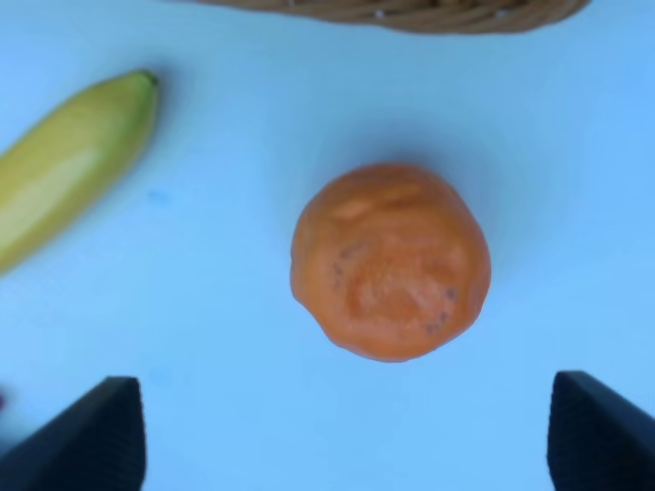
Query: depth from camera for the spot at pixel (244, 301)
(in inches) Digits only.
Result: 10.5
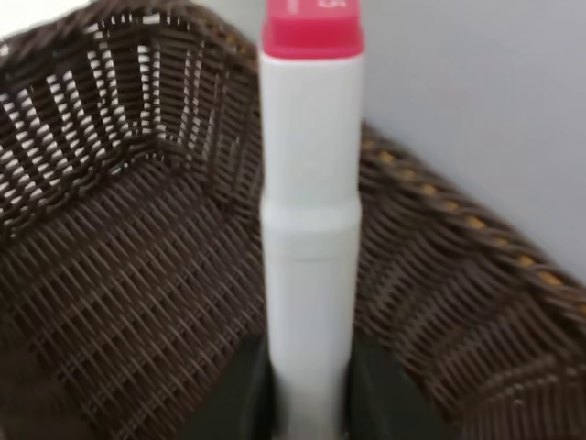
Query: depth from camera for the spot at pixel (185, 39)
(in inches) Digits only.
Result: 11.0
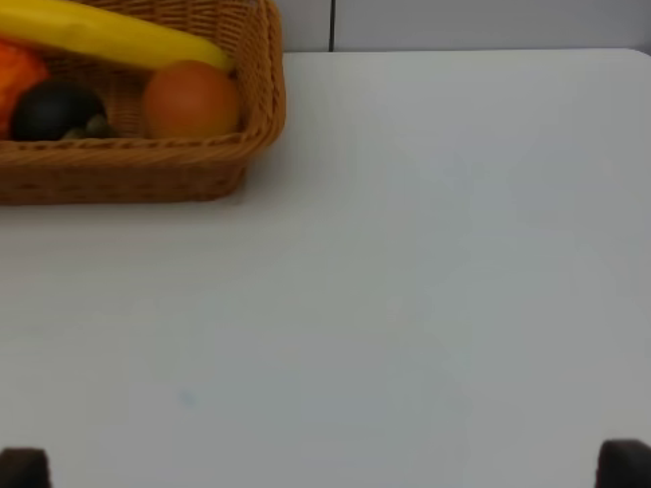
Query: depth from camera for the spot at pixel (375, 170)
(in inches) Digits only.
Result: 22.7
